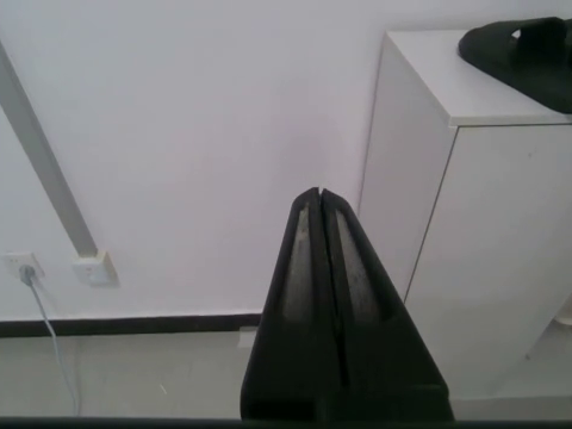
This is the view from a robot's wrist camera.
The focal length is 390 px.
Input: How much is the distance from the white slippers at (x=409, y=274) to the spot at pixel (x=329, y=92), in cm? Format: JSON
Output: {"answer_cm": null}
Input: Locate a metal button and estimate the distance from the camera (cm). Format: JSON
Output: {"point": null, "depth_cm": null}
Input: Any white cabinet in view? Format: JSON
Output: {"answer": true}
